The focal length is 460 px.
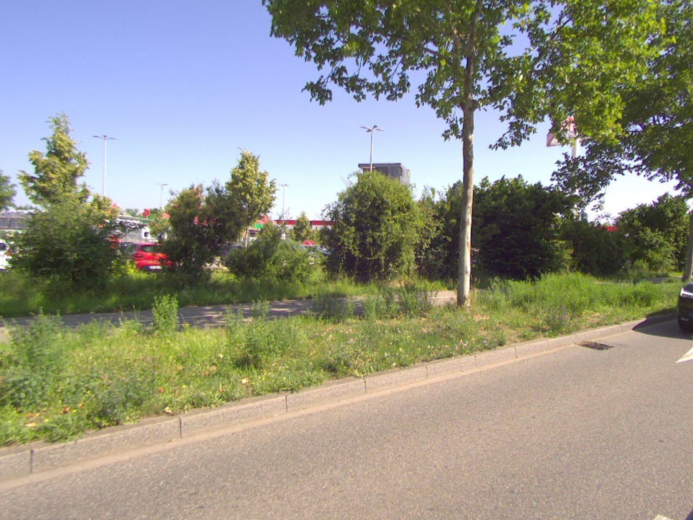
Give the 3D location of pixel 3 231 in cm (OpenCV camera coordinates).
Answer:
(-823, -67, 1133)

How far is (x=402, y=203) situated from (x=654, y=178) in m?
13.5

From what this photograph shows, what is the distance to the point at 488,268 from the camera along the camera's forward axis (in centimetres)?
2136

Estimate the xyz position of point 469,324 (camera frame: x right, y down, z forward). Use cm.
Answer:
(190, 96, 716)

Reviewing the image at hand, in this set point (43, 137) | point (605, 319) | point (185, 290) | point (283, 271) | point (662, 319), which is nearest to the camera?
point (605, 319)

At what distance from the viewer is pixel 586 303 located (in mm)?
9949

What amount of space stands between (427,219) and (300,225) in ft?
147

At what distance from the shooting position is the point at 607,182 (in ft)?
71.0

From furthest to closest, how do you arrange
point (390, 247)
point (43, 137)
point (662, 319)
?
point (43, 137)
point (390, 247)
point (662, 319)

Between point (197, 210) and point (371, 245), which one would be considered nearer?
point (197, 210)

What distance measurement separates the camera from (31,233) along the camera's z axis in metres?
11.1

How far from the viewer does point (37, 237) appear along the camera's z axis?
1177 centimetres

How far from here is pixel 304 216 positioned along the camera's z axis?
61967mm

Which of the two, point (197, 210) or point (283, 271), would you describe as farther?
point (283, 271)

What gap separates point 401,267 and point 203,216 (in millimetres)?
6988

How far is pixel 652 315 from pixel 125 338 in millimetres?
10940

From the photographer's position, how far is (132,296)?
11924 mm

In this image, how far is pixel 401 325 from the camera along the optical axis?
307 inches

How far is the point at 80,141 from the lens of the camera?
1854 cm

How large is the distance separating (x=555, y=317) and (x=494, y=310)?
153 cm

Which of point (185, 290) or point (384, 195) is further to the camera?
point (384, 195)

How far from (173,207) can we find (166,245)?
1.13 meters

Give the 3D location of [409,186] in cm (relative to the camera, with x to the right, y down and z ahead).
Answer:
(240, -271, 1764)
